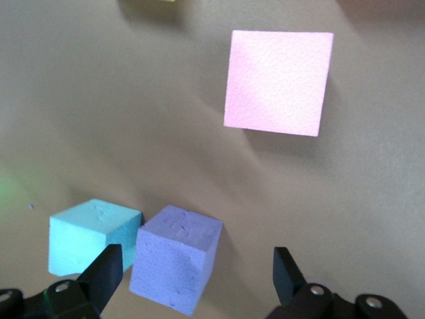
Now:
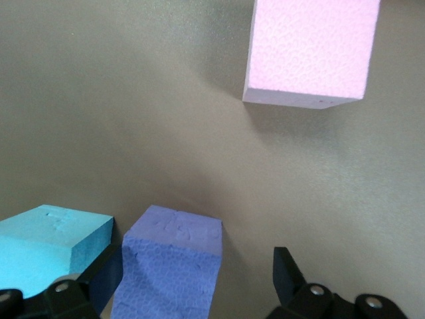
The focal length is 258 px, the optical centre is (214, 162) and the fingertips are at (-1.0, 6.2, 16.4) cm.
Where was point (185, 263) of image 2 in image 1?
[180, 254]
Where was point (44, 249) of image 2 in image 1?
[89, 234]
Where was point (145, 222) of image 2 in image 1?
[158, 220]
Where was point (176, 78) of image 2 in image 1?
[185, 105]
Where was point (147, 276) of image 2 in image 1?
[153, 260]
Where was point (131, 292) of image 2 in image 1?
[143, 270]
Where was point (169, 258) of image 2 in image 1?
[168, 249]
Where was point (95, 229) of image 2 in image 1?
[125, 221]
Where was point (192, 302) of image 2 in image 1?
[185, 283]
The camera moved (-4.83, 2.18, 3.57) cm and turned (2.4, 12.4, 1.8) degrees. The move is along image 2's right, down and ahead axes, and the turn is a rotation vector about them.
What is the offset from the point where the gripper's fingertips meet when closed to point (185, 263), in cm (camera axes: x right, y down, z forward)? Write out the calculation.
In image 1: (180, 254)
Lens distortion: small
Corrected for the turn = (180, 254) rotated by (-2.4, -12.4, -1.8) degrees = (123, 274)
Parallax in x = 123 − 185 = -62 px
Pixels from centre = 123 − 214 = -91 px
Depth = (focal length × move right − pixels from centre × move ahead) / parallax = (258 × (-4.83) − (-91) × 3.57) / (-62) = (-1246.14 − (-324.87)) / (-62) = -921.27 / (-62) = 14.9 cm
Right of the camera = (x − centre x) × depth / focal length = (185 − 214) × 14.9 / 258 = -1.7 cm
Down from the camera = (y − centre y) × depth / focal length = (263 − 162) × 14.9 / 258 = 5.8 cm
Offset = (right, down, depth) − fingertips = (-1.7, 5.8, 14.9) − (-1.0, 6.2, 16.4) = (-0.7, -0.4, -1.5) cm
Would the fingertips close on that exact spot? yes
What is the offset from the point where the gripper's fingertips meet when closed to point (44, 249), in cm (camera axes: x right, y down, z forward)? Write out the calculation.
In image 1: (89, 234)
Lens distortion: small
Corrected for the turn = (89, 234) rotated by (-2.4, -12.4, -1.8) degrees = (11, 263)
Parallax in x = 11 − 44 = -33 px
Pixels from centre = 11 − 214 = -203 px
Depth = (focal length × move right − pixels from centre × move ahead) / parallax = (258 × (-4.83) − (-203) × 3.57) / (-33) = (-1246.14 − (-724.71)) / (-33) = -521.43 / (-33) = 15.8 cm
Right of the camera = (x − centre x) × depth / focal length = (44 − 214) × 15.8 / 258 = -10.4 cm
Down from the camera = (y − centre y) × depth / focal length = (249 − 162) × 15.8 / 258 = 5.3 cm
Offset = (right, down, depth) − fingertips = (-10.4, 5.3, 15.8) − (-1.0, 6.2, 16.4) = (-9.4, -0.9, -0.6) cm
Would the fingertips close on that exact spot? no
